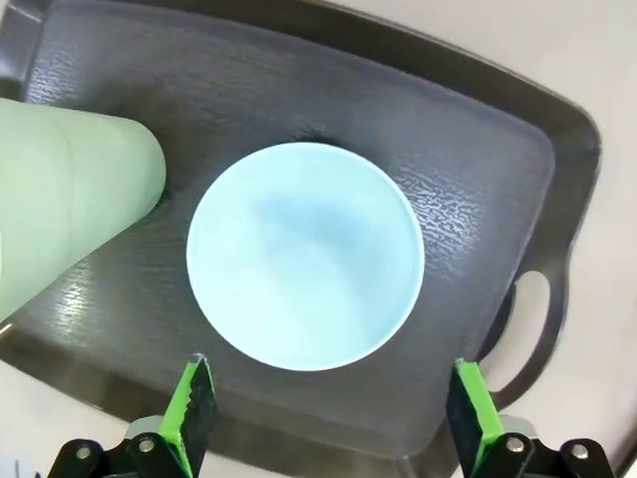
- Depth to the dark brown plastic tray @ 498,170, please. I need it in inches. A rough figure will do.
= 10
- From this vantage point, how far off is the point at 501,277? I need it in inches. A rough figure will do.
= 10
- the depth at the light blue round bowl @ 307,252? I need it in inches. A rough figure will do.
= 8
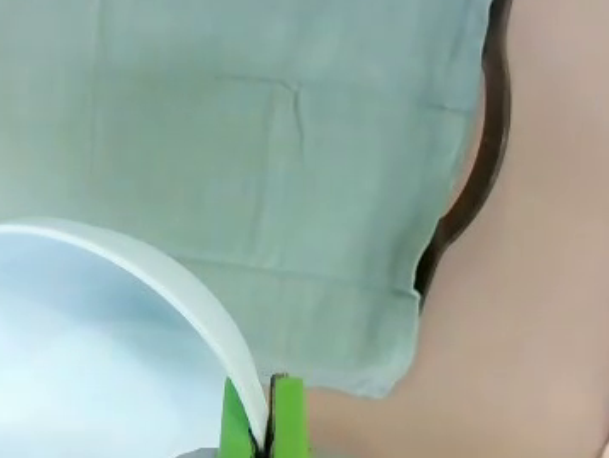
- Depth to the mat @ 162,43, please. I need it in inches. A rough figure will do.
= 12
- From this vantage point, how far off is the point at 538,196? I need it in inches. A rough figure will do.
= 13
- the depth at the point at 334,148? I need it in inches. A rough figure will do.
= 13
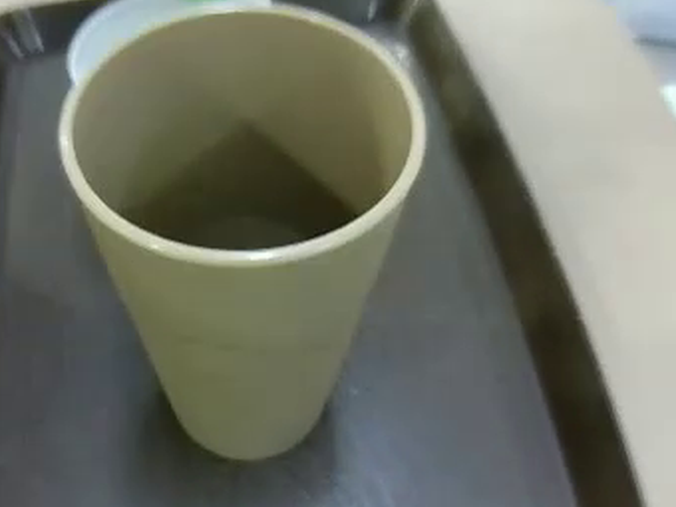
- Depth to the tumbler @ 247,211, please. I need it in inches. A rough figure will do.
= 10
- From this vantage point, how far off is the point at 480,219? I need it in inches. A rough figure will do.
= 15
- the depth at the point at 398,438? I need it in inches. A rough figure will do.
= 12
